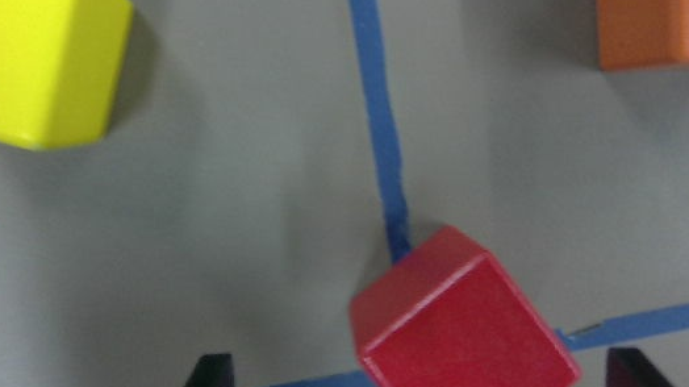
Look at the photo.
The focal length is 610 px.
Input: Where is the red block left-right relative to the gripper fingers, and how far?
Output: 0.5 in to the right.
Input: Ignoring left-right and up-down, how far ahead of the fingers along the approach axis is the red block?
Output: 0.5 in.
